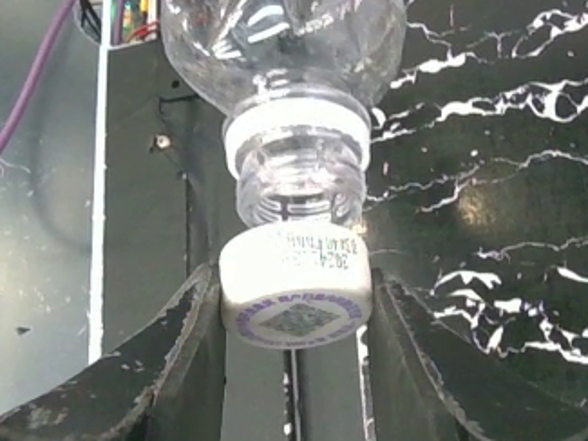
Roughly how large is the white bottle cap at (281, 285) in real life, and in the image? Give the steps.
Real size ≈ 2.7 cm
Opposite edges: (221, 285), (371, 285)
Apparent size = 371 − 221 = 150 px
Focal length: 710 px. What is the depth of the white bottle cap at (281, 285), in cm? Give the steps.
Depth = focal length × real size / apparent size = 710 × 2.7 / 150 = 12.8 cm
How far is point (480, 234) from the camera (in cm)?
41.4
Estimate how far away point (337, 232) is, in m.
0.131
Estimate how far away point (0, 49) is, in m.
0.544
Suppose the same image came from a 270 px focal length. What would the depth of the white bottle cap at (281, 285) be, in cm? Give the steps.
Depth = focal length × real size / apparent size = 270 × 2.7 / 150 = 4.9 cm
